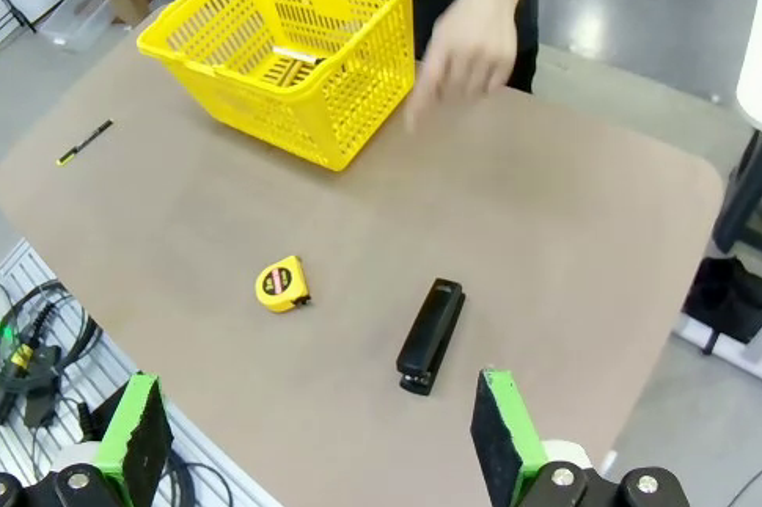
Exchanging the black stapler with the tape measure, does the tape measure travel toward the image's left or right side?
right
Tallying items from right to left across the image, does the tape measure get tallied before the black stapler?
no
